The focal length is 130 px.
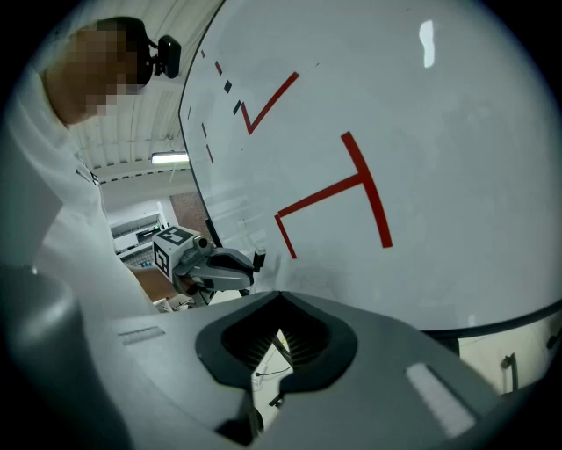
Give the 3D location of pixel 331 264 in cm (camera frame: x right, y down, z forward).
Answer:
(6.9, 5.4, 17.4)

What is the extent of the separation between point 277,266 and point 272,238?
0.07 m

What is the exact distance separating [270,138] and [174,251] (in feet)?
0.74

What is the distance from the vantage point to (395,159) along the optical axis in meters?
0.09

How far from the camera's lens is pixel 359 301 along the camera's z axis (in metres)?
0.16

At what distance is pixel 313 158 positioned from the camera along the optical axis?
0.14 meters

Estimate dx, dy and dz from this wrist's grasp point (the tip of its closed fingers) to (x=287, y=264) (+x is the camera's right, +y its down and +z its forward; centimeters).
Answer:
(1.8, 1.9, 13.4)

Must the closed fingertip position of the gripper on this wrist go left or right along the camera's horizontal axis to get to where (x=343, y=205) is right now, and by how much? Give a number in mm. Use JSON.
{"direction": "right", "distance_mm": 75}

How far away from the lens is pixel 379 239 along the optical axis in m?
0.12

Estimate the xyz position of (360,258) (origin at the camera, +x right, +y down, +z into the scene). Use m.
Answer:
(0.094, 0.040, 0.142)

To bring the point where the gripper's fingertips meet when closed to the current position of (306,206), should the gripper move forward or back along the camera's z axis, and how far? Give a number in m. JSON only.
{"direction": "forward", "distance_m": 0.064}

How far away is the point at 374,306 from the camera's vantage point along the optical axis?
0.471ft

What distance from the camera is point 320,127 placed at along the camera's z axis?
0.12 meters

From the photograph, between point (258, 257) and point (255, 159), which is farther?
point (255, 159)

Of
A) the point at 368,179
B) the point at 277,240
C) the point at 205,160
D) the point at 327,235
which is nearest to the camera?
the point at 368,179

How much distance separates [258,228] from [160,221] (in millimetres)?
2674

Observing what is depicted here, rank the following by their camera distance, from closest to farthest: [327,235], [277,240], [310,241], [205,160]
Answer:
[327,235] → [310,241] → [277,240] → [205,160]

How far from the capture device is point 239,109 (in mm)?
185

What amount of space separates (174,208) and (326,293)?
6834 mm

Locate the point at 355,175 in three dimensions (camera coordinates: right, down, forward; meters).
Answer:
(0.073, -0.049, 0.117)

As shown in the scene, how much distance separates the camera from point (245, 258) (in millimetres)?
233

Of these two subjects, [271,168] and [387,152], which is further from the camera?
[271,168]

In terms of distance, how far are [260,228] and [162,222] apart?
2.34 metres

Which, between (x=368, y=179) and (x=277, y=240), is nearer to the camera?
(x=368, y=179)

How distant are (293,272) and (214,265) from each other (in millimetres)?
147

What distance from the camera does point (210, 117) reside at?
0.26 m

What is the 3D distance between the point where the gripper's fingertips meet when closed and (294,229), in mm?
107
